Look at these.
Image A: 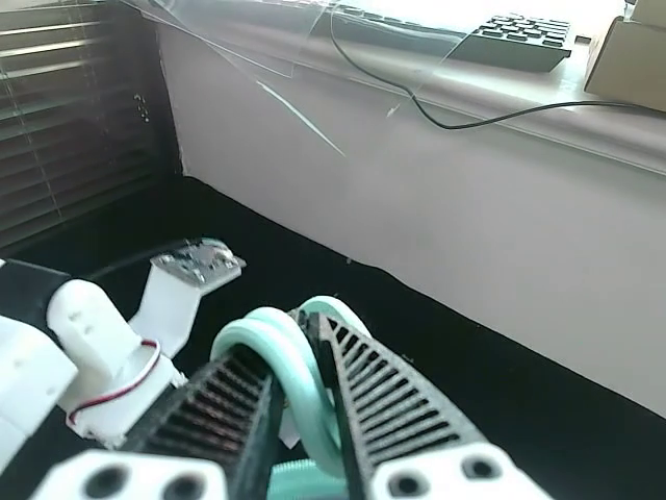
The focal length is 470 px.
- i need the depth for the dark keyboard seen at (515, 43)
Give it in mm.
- 384 mm.
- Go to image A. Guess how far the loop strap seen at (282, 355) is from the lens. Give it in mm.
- 111 mm.
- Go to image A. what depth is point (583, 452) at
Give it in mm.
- 430 mm.
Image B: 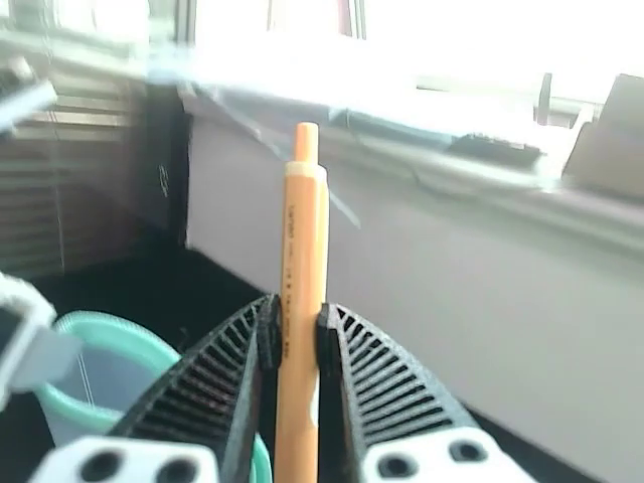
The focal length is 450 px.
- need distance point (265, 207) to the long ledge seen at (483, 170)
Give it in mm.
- 328 mm.
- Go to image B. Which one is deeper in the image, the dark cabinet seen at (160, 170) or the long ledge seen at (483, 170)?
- The dark cabinet.
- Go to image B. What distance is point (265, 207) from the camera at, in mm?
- 644 mm.
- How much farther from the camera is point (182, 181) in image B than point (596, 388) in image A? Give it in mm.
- 268 mm.
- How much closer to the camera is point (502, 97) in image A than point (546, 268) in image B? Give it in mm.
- 54 mm.
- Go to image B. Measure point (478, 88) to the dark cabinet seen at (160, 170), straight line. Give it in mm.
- 581 mm.
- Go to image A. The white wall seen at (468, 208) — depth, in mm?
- 463 mm.
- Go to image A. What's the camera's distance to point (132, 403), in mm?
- 248 mm.
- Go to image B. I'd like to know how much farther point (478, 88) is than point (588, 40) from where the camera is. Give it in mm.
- 111 mm.
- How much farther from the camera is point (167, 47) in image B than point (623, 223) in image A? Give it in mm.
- 193 mm.
